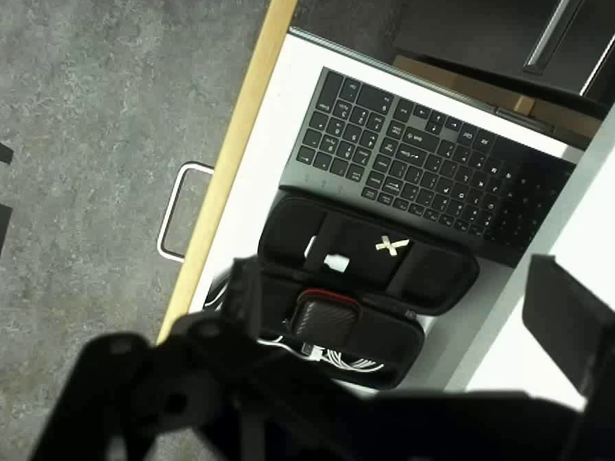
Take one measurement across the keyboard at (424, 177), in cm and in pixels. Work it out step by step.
True size ≈ 11.1 cm
Edge pixels: (410, 214), (449, 115)
Size in the image = sqrt((449 - 410)^2 + (214 - 115)^2) = 106 px
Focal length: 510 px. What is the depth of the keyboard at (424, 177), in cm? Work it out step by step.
Depth = focal length * true size / size in the image = 510 * 11.1 / 106 = 53.4 cm
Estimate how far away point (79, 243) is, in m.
1.33
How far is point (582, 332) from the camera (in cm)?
12.9
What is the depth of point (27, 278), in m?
1.35
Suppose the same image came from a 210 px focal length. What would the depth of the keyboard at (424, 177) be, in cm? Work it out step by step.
Depth = focal length * true size / size in the image = 210 * 11.1 / 106 = 22.0 cm
